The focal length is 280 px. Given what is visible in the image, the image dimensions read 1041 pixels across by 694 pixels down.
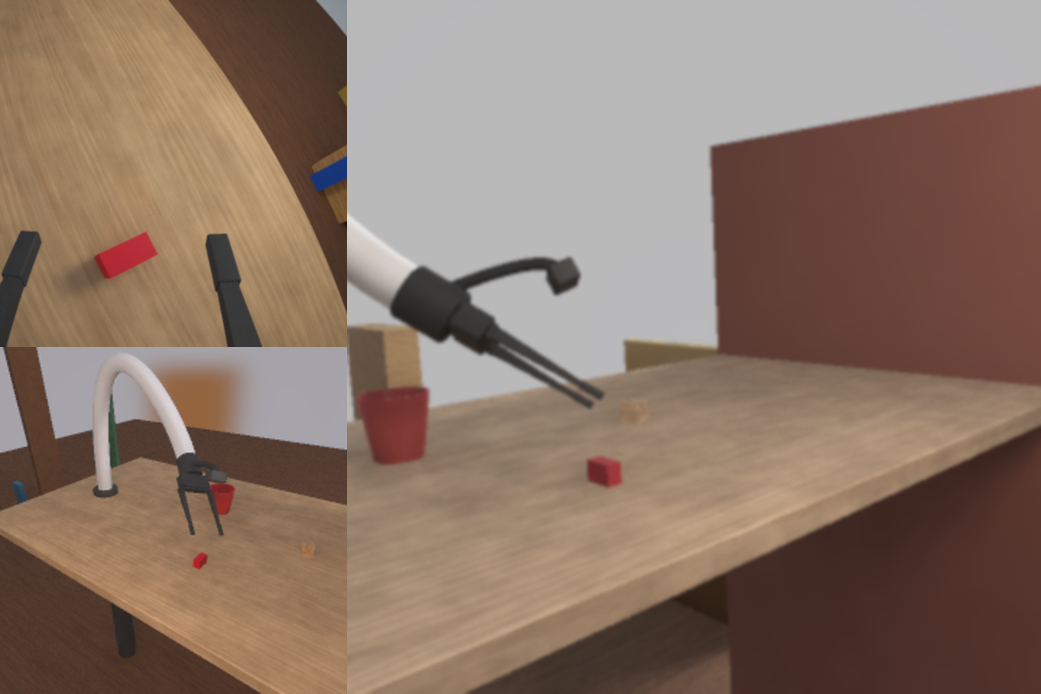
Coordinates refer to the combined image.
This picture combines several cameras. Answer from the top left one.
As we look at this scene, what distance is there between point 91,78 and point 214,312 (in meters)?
0.226

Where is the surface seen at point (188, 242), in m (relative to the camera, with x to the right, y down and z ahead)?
(0.012, 0.054, 0.215)

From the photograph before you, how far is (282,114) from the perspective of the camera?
5.791 feet

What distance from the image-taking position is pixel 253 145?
28.3 centimetres

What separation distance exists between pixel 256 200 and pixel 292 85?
204.2 cm

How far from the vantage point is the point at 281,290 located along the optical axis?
0.233 meters

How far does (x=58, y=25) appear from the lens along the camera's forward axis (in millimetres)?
247

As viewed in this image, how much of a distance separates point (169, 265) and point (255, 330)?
129 mm

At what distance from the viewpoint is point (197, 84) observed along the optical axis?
0.285 metres

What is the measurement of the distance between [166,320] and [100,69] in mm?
224

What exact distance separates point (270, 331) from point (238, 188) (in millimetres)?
135

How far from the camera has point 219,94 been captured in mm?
292

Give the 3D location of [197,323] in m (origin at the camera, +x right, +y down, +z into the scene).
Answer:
(0.020, 0.114, 0.193)

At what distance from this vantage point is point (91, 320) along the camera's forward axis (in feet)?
0.544

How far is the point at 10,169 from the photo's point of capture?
0.591 ft

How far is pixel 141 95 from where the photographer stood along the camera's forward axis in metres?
0.251

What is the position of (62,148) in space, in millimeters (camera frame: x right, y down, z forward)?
(-85, -19, 203)

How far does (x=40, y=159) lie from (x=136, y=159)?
76 millimetres
